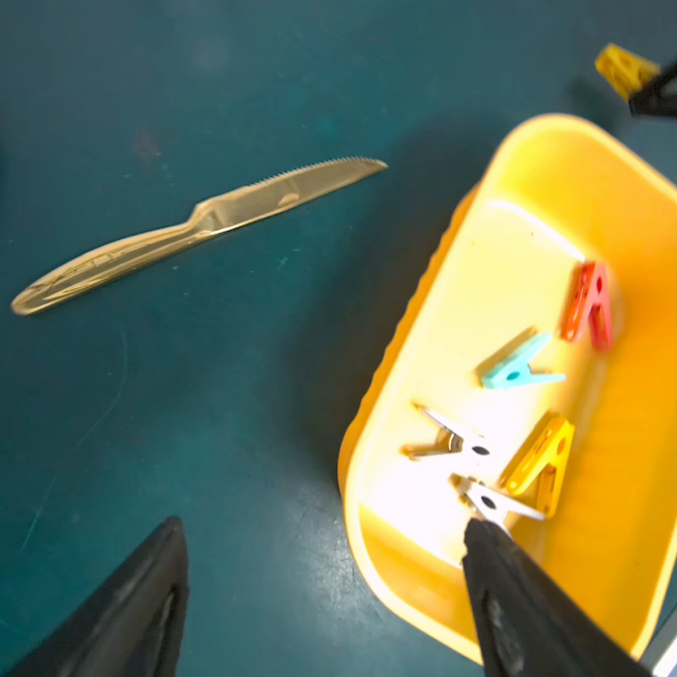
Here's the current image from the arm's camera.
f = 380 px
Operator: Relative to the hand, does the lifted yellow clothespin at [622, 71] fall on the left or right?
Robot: right
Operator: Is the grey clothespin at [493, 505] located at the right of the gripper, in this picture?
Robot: yes
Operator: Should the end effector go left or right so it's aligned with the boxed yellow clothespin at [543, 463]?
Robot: right
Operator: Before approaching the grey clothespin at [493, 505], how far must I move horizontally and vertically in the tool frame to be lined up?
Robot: right: 9.8 centimeters; down: 10.4 centimeters
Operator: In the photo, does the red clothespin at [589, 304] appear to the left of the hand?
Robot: no
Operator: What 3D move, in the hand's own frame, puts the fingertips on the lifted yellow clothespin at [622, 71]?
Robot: right: 20.6 centimeters; up: 12.1 centimeters; forward: 25.4 centimeters
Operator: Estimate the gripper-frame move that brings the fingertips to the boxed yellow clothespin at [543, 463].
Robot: right: 13.0 centimeters; down: 8.6 centimeters; forward: 11.2 centimeters
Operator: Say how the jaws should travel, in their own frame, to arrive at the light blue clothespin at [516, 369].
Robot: right: 11.4 centimeters; down: 3.7 centimeters; forward: 13.6 centimeters
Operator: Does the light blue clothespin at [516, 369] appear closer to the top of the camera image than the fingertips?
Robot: yes
